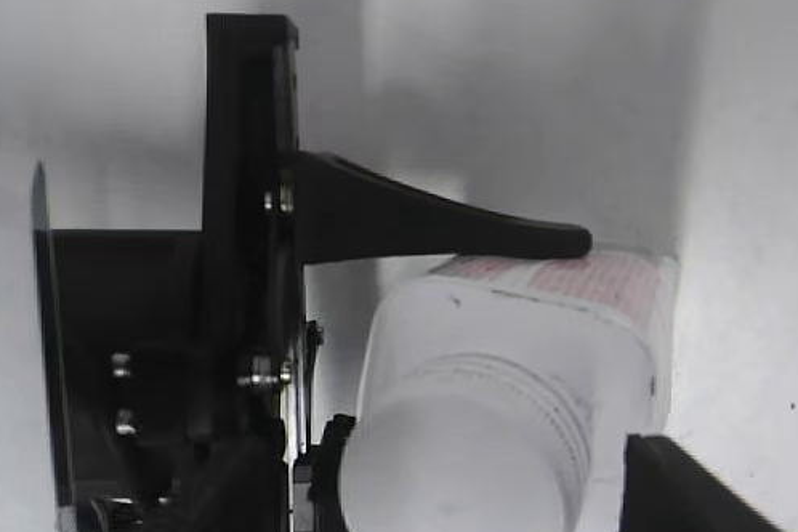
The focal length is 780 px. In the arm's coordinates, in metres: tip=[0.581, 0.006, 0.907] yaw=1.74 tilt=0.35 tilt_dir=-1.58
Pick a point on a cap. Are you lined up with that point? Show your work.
Cap: pixel (459, 499)
Spot straight below the gripper: (449, 492)
Error right in the image ≈ 0.002 m
Error up in the image ≈ -0.001 m
Image right, in the arm's axes = (cos(yaw), sin(yaw)) = (cos(1.74), sin(1.74)) = (-0.168, 0.986)
Image up, in the arm's axes = (-sin(yaw), cos(yaw)) = (-0.986, -0.168)
Move = error right * image right + error up * image up = 0.002 * (-0.168, 0.986) + (-0.001) * (-0.986, -0.168) = (0.001, 0.002) m
Goal = tip + move = (0.581, 0.006) + (0.001, 0.002) = (0.582, 0.008) m
Distance to move = sqrt(0.001^2 + 0.002^2) = 0.002 m
Lined up (within 0.02 m)? 0.002 < 0.02, so yes
